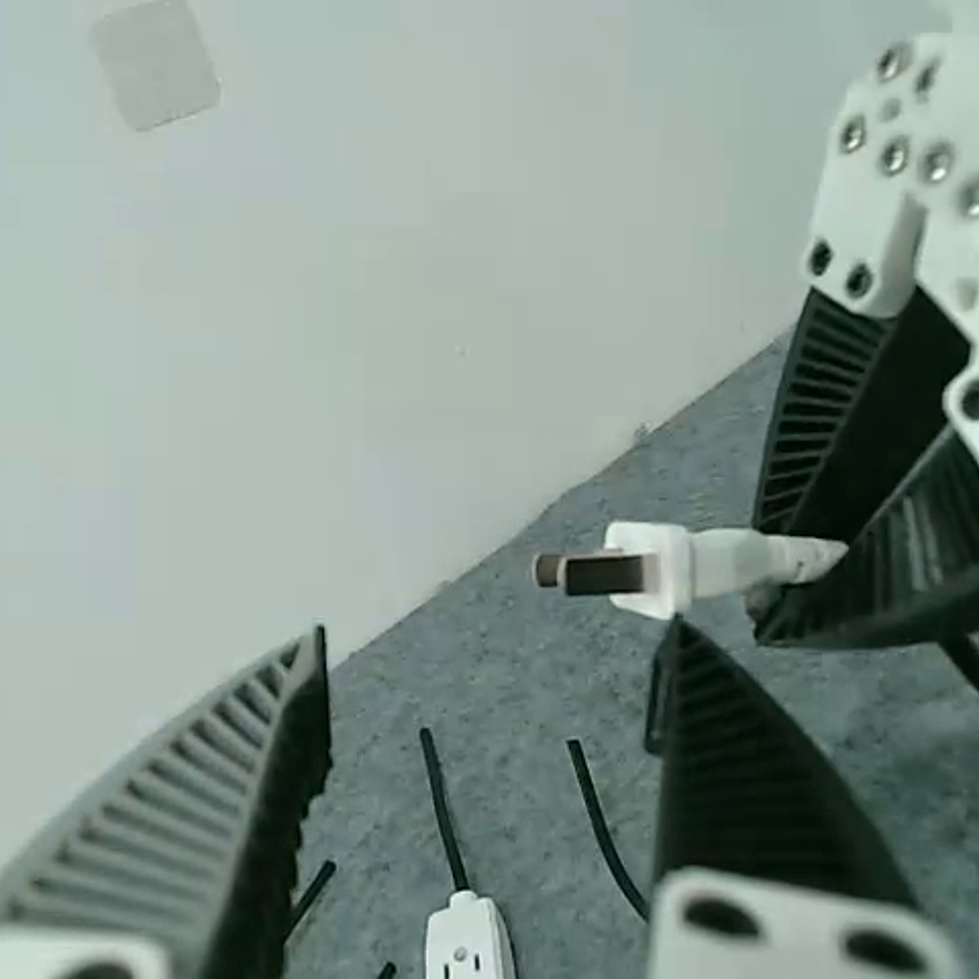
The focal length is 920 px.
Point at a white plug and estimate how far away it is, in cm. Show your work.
Position in the image: (468, 947)
Endpoints: (427, 934), (506, 934)
Apparent size = 506 − 427 = 79 px
True size ≈ 3.1 cm
Distance = focal length × true size / apparent size = 920 × 3.1 / 79 = 36.1 cm
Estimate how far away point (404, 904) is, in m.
0.40
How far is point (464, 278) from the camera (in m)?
0.59
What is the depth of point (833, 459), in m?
0.17
